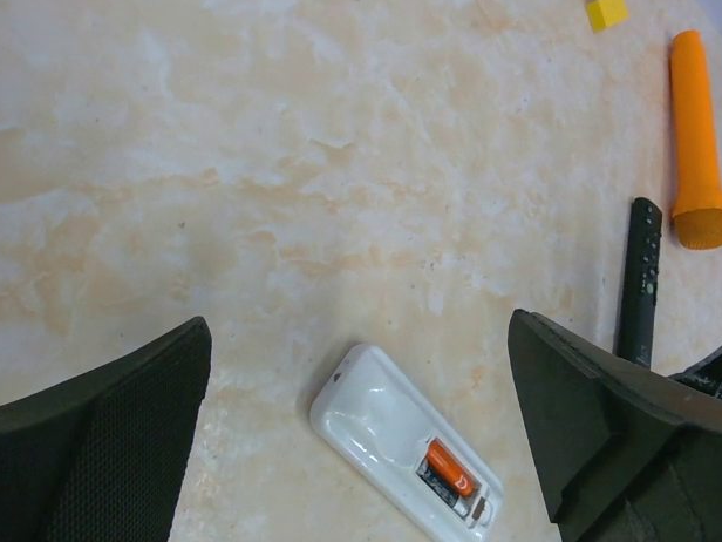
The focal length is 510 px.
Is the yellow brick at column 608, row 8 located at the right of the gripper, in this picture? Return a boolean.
true
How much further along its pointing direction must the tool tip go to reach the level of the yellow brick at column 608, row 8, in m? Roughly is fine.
Around 0.37m to go.
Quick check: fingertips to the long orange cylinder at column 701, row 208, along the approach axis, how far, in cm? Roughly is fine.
26cm in the pointing direction.
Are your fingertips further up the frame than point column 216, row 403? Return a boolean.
True.
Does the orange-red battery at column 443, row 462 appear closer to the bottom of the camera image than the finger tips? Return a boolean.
True.
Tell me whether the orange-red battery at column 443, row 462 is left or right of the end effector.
That's right.
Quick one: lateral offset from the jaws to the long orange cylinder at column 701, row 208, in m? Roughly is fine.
Looks like 0.31m to the right.
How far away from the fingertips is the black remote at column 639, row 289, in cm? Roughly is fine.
Approximately 35cm.
